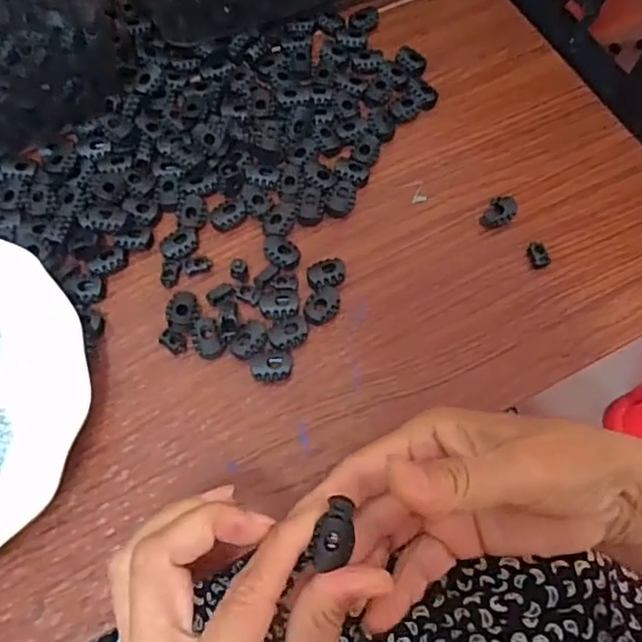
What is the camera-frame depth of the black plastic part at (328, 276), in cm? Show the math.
Edge pixels: (306, 273), (345, 273)
Real size across the line of sight ~ 2.3 cm
Size in the image = 345 - 306 = 39 px
Focal length ~ 600 px
Depth = focal length * real size / size in the image = 600 * 2.3 / 39 = 35.4 cm
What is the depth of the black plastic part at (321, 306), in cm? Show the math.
Edge pixels: (322, 288), (322, 325)
Real size across the line of sight ~ 2.1 cm
Size in the image = 325 - 288 = 37 px
Depth = focal length * real size / size in the image = 600 * 2.1 / 37 = 34.1 cm
